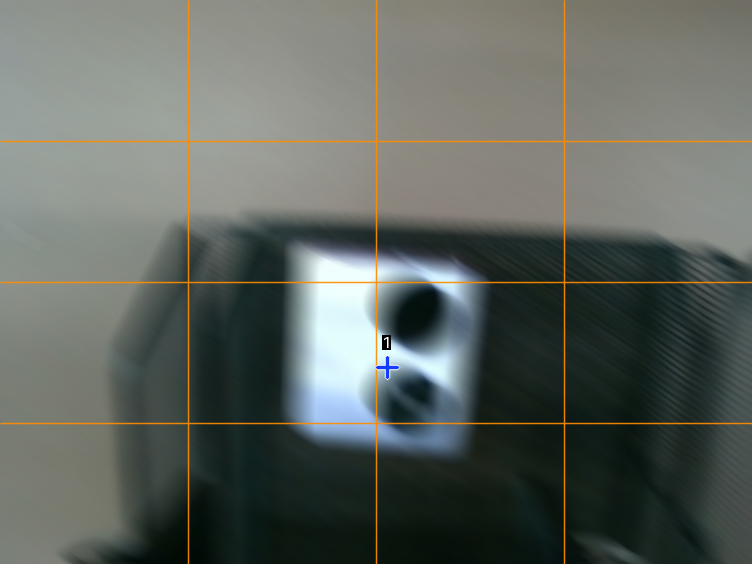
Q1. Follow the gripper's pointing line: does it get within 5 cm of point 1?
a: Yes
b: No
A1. a

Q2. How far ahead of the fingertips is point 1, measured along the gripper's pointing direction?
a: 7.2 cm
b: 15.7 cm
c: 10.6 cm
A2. a

